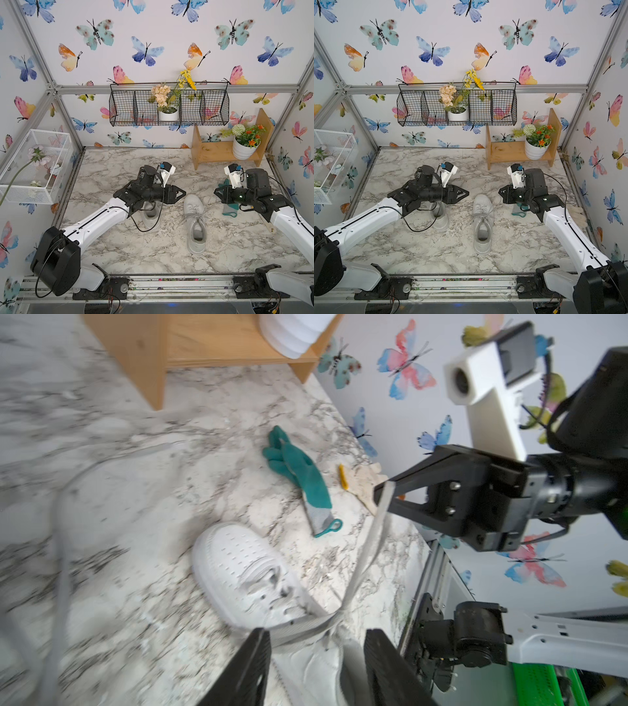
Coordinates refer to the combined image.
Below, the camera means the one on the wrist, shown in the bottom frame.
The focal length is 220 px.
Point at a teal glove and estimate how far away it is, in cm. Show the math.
Pixel: (300, 472)
Opposite edges: (270, 431), (335, 531)
Size in the image = √((335 - 270)² + (531 - 431)²) = 119 px
Physical size ≈ 21.1 cm
Depth = focal length · physical size / size in the image = 220 · 21.1 / 119 = 39.0 cm
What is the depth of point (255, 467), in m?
0.374
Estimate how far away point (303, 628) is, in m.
0.215
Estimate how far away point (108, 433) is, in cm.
26.3
